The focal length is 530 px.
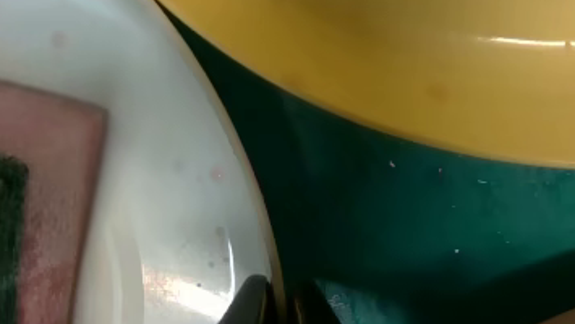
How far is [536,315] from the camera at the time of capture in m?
0.11

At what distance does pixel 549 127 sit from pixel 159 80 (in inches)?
2.81

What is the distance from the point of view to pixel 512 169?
0.332ft

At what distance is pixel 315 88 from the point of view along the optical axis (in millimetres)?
85

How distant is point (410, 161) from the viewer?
0.10 m

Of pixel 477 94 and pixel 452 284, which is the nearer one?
pixel 477 94

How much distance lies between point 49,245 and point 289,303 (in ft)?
0.16

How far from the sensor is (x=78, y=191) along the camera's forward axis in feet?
0.35

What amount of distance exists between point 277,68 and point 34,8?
58 mm

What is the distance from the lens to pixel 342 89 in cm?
8.7

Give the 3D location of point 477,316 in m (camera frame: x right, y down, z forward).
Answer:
(0.038, 0.031, 0.110)

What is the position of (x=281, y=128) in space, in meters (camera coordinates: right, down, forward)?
(-0.001, -0.007, 0.107)

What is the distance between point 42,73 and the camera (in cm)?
10.9

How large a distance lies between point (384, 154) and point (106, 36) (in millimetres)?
61

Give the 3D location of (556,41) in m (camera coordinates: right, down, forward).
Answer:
(0.046, -0.021, 0.089)

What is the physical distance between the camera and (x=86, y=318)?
0.396ft

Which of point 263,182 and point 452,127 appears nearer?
point 452,127

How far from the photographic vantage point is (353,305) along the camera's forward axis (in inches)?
4.47

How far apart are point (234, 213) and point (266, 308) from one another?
2.7 centimetres

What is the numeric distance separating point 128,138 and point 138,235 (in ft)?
0.07
